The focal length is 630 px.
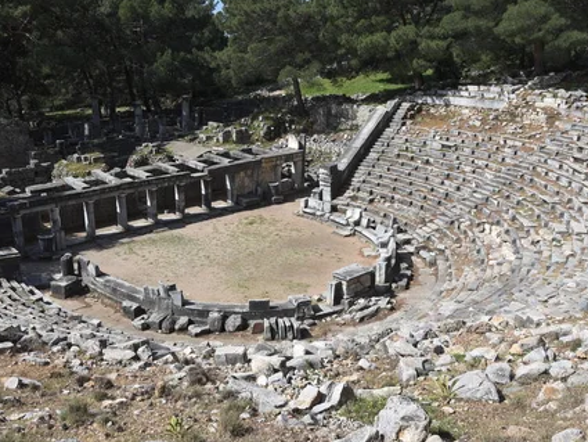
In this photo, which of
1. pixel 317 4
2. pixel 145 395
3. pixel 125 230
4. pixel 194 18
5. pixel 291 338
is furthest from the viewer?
pixel 194 18

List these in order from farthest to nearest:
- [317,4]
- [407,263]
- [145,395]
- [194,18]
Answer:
[194,18] → [317,4] → [407,263] → [145,395]

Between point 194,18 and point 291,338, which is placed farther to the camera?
point 194,18

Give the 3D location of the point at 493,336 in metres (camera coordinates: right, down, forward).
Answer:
(3.50, 2.02, 11.23)

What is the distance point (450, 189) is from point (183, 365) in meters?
16.6

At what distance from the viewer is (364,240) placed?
2477cm

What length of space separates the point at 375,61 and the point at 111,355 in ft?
90.5

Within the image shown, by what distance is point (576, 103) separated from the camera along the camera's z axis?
26796mm

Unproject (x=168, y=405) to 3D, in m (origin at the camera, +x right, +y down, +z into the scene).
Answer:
(-1.80, 2.63, 8.95)

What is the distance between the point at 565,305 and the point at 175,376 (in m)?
7.72

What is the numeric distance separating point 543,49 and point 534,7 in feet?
15.3

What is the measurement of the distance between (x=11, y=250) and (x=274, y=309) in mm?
10134

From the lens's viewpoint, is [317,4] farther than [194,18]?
No

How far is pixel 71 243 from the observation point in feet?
81.6

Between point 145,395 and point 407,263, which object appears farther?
point 407,263

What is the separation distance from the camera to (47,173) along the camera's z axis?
3288 cm

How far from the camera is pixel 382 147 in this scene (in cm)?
3031

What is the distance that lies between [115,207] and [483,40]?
19.4 metres

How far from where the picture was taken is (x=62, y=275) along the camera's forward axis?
69.3 feet

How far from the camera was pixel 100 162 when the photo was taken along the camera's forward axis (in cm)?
3341

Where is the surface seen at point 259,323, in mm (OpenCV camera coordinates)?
(-952, 2801, 17213)

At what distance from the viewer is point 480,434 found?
732 centimetres

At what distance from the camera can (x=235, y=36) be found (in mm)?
37500
